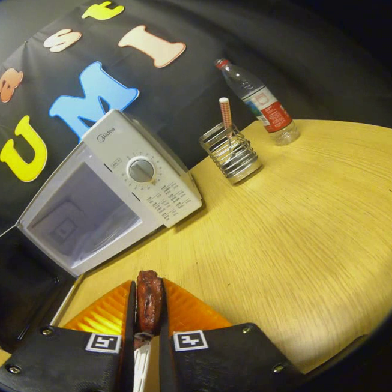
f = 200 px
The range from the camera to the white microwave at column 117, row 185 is 30 centimeters.
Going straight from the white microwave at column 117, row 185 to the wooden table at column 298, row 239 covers 27 centimeters.
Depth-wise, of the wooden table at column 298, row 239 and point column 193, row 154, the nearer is the wooden table at column 298, row 239.
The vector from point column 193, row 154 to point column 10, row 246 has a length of 62 centimeters.
